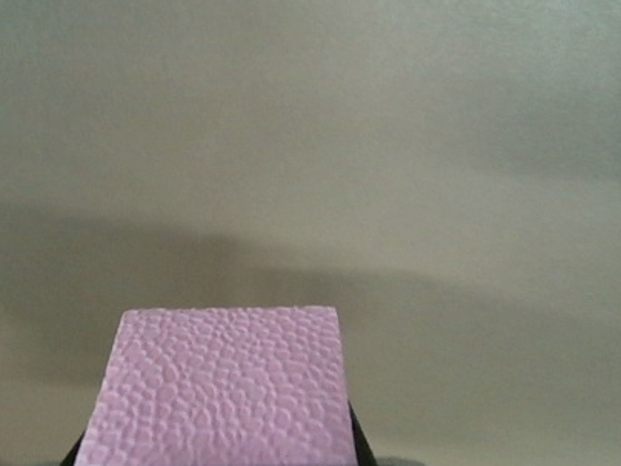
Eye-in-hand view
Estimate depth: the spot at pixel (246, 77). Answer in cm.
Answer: 19.5 centimetres.
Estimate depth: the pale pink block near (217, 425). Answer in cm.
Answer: 12.9 centimetres.
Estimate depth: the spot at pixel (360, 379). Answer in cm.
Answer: 24.5 centimetres.
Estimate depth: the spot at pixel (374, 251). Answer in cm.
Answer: 22.1 centimetres.
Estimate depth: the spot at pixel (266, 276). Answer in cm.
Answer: 22.6 centimetres.
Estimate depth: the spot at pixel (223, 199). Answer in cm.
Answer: 21.3 centimetres.
